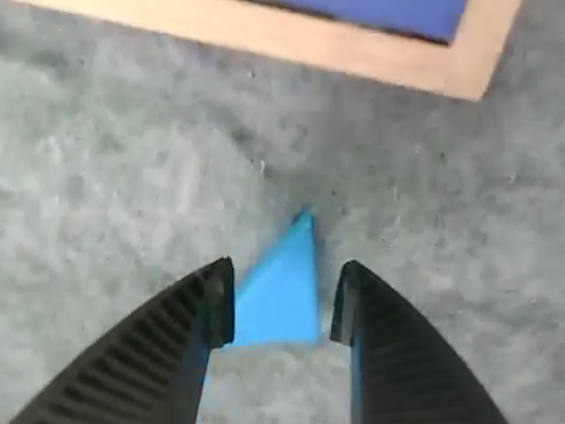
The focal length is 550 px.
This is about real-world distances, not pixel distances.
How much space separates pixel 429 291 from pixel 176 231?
70 millimetres

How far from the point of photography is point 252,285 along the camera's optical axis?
14.6 centimetres

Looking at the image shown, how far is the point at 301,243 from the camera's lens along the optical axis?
0.457 feet

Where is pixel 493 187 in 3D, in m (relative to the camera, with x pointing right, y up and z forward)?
(0.052, 0.006, 0.140)

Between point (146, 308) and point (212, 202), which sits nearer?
point (146, 308)

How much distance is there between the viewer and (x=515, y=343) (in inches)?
6.38

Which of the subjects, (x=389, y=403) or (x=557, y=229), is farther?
(x=557, y=229)

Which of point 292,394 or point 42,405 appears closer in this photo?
point 42,405

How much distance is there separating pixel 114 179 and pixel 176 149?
0.018 metres

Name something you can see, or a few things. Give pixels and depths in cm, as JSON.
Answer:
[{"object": "grey carpet", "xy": [60, 165], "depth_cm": 13.7}, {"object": "wooden tray", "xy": [242, 25], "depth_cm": 11.7}, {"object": "light blue triangle", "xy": [288, 262], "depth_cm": 14.2}]

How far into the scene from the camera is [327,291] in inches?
6.08

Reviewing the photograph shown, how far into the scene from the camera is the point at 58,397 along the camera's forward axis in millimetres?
86

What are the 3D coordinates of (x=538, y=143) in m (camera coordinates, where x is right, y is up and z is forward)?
(0.061, 0.016, 0.135)

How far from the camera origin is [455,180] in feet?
0.457

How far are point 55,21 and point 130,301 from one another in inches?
3.00

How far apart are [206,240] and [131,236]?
0.065 feet

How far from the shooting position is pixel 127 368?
9.3cm

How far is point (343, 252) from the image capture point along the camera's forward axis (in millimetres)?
149
